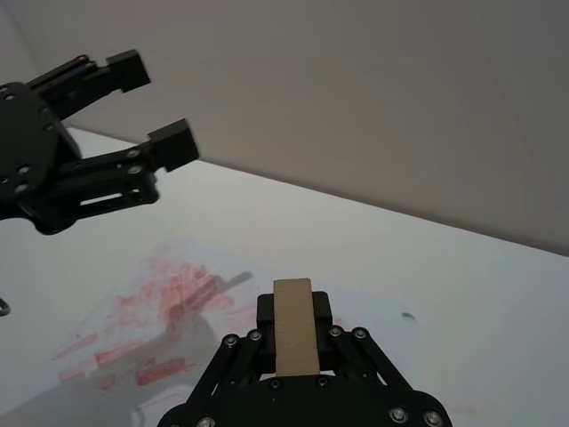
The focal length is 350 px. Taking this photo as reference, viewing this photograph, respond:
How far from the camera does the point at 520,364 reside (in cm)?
26.5

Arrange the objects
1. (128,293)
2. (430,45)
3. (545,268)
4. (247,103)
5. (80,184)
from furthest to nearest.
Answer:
(247,103) > (128,293) > (545,268) > (430,45) > (80,184)

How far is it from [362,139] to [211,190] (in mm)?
221

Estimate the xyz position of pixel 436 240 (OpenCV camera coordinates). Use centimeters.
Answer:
(16.2, 2.8, 36.6)

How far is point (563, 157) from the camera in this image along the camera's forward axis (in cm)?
28.9

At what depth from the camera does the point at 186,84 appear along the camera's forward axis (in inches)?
18.71

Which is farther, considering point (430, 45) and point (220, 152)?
point (220, 152)

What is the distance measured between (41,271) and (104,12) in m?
0.341

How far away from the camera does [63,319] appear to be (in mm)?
355

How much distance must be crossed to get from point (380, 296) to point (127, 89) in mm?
268

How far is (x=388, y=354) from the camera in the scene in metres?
0.285

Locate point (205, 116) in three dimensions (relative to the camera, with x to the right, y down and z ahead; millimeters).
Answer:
(-109, -137, 495)

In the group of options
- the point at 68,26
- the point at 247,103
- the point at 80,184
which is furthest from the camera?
the point at 68,26

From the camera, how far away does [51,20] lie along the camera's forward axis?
52.5cm

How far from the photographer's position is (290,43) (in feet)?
1.194

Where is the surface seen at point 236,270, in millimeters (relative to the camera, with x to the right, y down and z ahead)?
(-50, 61, 376)

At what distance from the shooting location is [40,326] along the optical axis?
353mm

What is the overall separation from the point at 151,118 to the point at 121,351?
377 millimetres

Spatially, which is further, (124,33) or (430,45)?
(124,33)

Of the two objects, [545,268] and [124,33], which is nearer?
[545,268]

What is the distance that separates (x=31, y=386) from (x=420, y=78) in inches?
17.30

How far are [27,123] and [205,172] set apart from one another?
1.215 ft

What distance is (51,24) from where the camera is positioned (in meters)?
0.532
